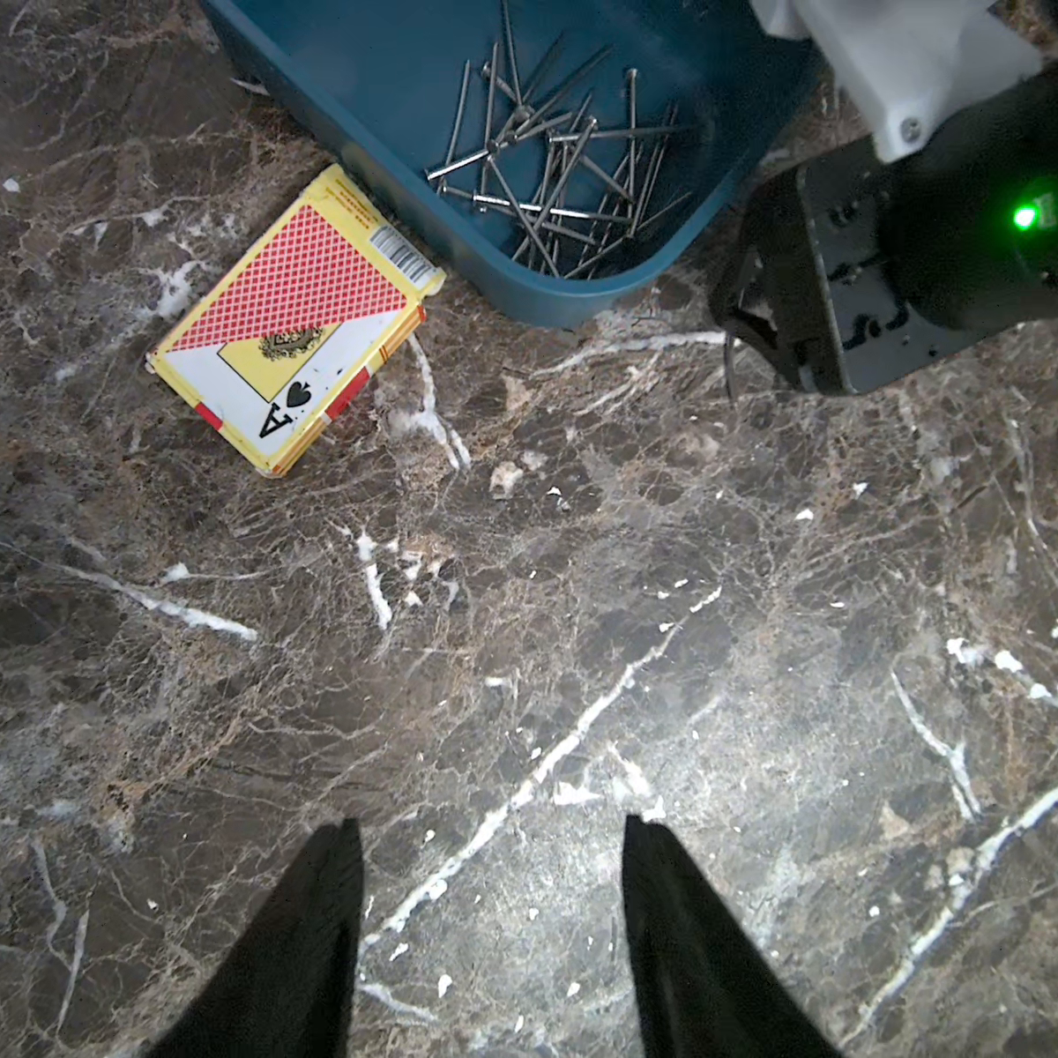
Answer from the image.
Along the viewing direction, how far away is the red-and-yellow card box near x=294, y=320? 24.3 centimeters
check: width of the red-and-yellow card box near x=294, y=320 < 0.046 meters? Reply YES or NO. NO
